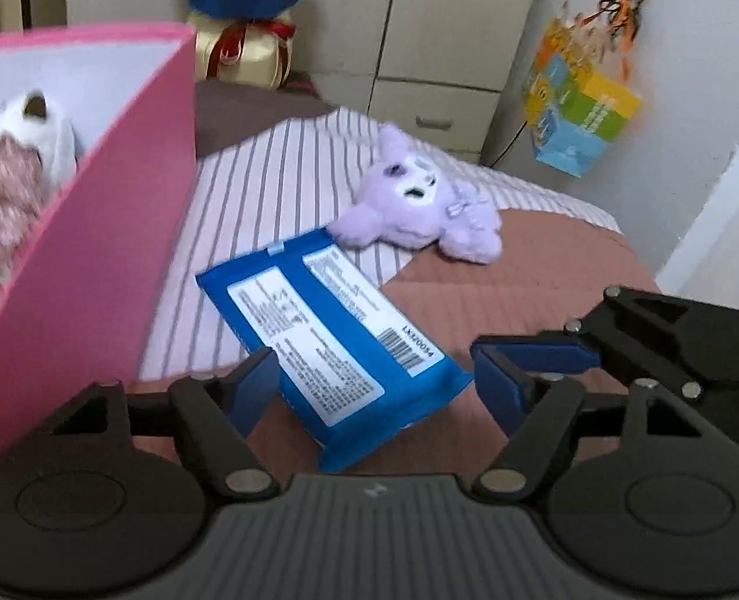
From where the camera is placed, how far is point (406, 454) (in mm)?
186

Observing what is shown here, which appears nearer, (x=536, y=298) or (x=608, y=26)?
(x=536, y=298)

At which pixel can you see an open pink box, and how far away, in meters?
[95, 244], 0.125 meters

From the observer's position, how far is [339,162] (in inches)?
12.68

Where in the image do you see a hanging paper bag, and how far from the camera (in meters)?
[578, 105], 0.577 meters

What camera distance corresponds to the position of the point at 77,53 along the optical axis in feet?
0.66

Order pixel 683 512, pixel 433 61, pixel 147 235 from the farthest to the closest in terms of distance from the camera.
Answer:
pixel 433 61
pixel 147 235
pixel 683 512

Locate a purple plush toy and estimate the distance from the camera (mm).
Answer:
(421, 203), 253 mm

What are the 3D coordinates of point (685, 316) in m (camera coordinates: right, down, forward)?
(0.129, 0.011, 0.144)

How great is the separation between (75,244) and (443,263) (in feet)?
0.70

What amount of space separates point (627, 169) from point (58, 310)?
0.77 m

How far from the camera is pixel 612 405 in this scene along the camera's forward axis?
0.09 metres

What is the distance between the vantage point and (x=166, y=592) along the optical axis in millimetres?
39

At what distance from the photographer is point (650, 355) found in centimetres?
13.8

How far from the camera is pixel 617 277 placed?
1.031ft

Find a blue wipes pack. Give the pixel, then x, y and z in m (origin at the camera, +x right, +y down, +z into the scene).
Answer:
[333,343], at (-0.016, 0.020, 0.195)

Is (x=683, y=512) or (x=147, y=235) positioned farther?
(x=147, y=235)

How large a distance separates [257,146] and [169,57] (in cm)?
14.5

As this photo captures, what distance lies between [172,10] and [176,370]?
2.701ft

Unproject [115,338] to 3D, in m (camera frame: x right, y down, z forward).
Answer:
(-0.101, 0.018, 0.152)

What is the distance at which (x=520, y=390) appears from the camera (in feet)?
0.35
